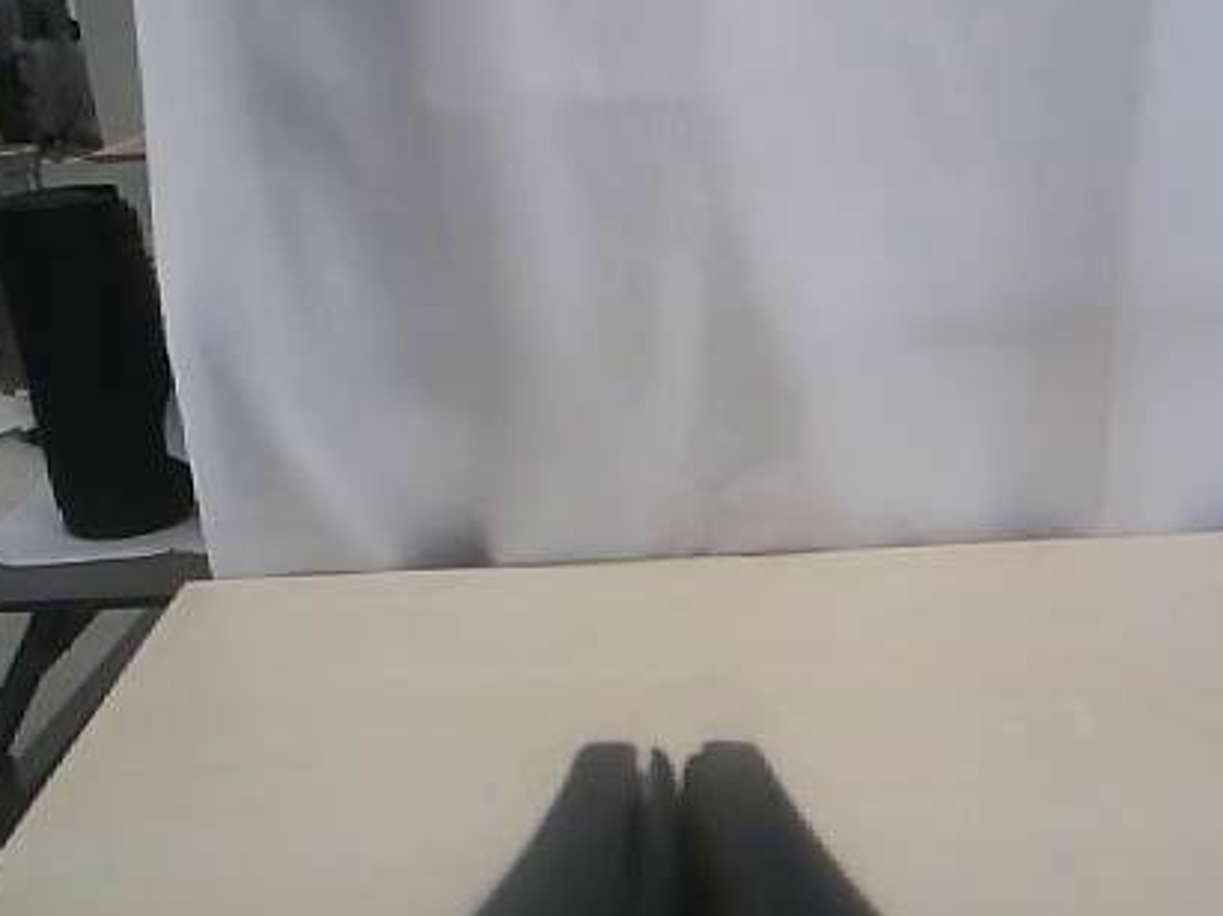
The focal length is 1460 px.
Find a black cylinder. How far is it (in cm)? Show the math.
Pixel: (75, 266)
Edge pixels: (57, 191), (139, 533)
Span in the image = sqrt((139 - 57)^2 + (533 - 191)^2) = 352 px
Physical span ≈ 17.6 cm
Distance from the camera = focal length * physical span / span in the image = 1460 * 17.6 / 352 = 73.0 cm
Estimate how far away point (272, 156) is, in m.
0.600
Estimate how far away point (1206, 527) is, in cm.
69.0
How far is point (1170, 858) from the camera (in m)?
0.468
